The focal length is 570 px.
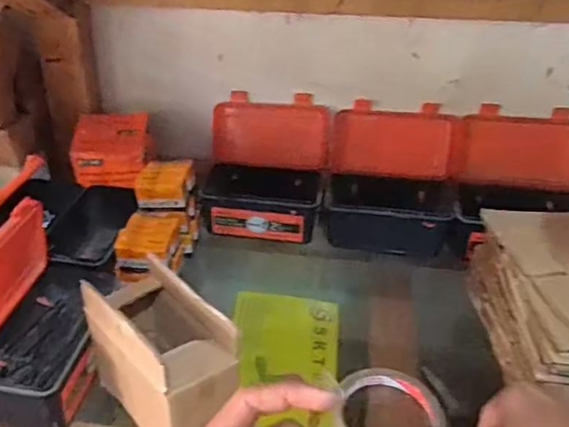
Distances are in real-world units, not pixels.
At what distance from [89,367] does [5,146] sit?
1.103ft

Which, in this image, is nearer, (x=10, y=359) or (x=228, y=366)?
(x=228, y=366)

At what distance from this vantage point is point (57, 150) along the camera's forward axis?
71.6 centimetres

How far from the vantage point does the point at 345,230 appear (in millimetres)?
696

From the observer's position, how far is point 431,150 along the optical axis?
2.306 ft

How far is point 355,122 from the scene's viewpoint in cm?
70.5

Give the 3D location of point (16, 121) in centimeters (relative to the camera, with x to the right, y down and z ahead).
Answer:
(-32.6, -11.1, 68.0)

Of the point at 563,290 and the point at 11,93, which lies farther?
the point at 11,93

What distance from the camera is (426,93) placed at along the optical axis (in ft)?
2.242

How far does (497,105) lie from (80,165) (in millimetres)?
494

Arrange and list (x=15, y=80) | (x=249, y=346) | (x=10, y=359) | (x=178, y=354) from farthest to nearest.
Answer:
(x=249, y=346), (x=15, y=80), (x=10, y=359), (x=178, y=354)

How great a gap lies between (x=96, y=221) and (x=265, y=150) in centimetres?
22.7

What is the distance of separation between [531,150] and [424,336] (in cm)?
25.7

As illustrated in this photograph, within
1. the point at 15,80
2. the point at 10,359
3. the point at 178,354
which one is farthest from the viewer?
the point at 15,80

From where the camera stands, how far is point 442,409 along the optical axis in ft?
1.583

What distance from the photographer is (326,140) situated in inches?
28.10

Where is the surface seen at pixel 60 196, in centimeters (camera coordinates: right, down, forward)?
(-29.1, -2.2, 72.9)

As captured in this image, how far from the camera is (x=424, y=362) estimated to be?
2.359 ft

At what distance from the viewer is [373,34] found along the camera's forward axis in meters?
0.658

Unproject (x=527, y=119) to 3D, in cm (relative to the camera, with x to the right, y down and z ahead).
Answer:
(28.3, -11.0, 68.5)

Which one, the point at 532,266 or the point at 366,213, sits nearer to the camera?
the point at 532,266

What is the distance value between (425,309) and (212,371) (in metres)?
0.391

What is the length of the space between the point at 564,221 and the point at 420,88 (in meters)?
0.235
